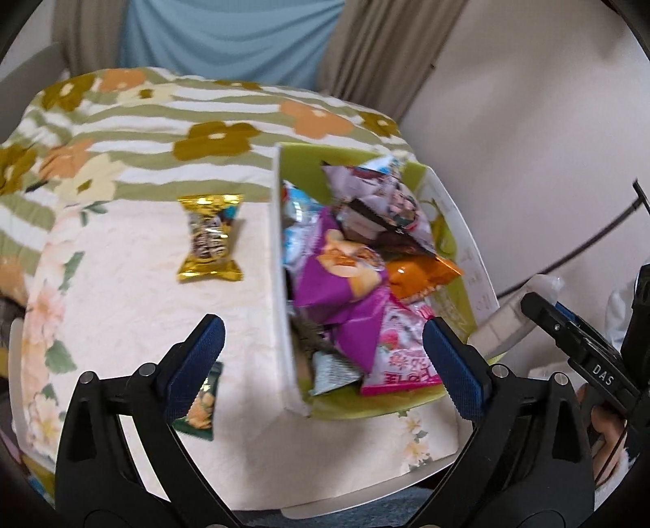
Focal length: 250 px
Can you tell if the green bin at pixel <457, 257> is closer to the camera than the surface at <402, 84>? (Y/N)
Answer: Y.
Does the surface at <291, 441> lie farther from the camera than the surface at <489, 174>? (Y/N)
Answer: N.
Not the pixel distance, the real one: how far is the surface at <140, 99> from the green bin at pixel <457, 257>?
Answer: 1196 mm.
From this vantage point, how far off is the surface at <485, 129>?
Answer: 729 mm.
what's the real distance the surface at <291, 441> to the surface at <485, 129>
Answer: 1066 mm.
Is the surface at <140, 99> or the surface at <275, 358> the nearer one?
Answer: The surface at <275, 358>.
